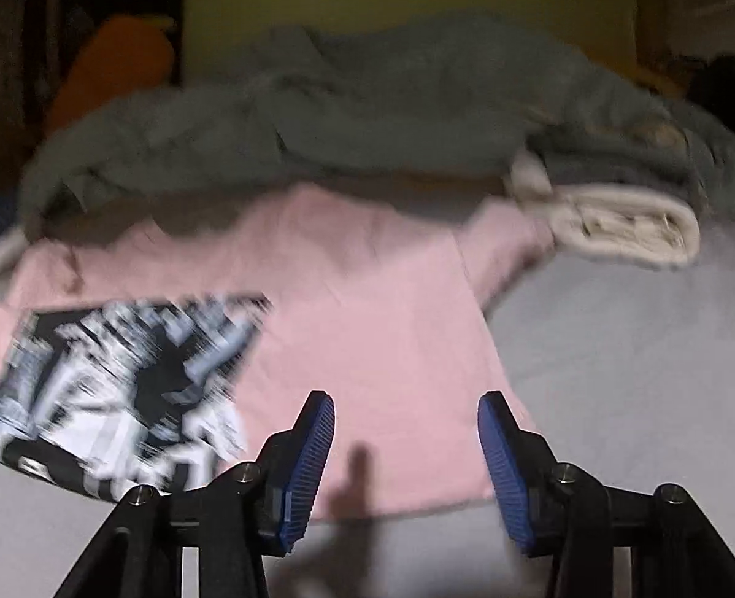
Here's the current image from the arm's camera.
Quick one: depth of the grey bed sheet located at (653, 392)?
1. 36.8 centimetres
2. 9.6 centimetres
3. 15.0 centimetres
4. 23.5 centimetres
3. 15.0 centimetres
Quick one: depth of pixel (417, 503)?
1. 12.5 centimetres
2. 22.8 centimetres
1. 12.5 centimetres
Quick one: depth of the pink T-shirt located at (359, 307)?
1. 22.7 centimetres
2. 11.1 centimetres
1. 22.7 centimetres
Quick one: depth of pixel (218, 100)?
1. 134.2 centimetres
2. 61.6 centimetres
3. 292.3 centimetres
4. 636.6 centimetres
2. 61.6 centimetres
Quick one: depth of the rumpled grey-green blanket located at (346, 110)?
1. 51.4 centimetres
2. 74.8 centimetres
1. 51.4 centimetres
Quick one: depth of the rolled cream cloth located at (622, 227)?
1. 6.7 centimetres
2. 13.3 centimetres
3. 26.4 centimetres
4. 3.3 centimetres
3. 26.4 centimetres
